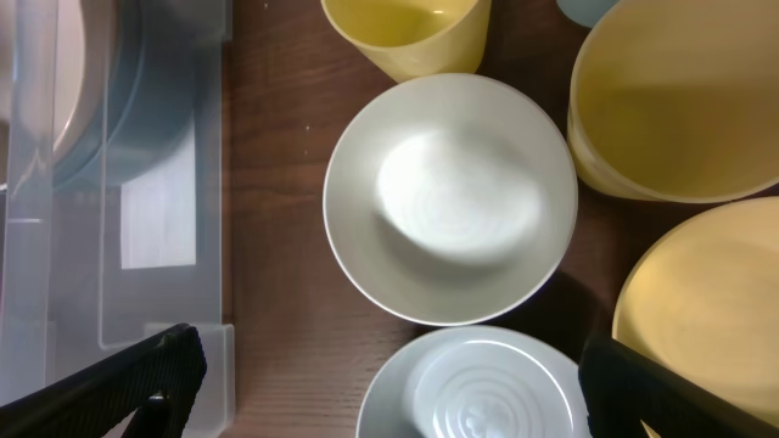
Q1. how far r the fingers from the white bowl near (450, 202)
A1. 14.5 cm

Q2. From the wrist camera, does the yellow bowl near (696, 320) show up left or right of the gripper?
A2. right

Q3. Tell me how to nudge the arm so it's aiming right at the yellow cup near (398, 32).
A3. 0.6 cm right / 7.4 cm up

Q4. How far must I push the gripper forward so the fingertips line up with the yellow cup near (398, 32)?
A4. 18.5 cm

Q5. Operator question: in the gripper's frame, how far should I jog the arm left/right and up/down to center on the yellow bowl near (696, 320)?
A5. 15.0 cm right / 5.3 cm down

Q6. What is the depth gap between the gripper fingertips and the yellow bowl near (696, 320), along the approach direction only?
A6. 8.0 cm

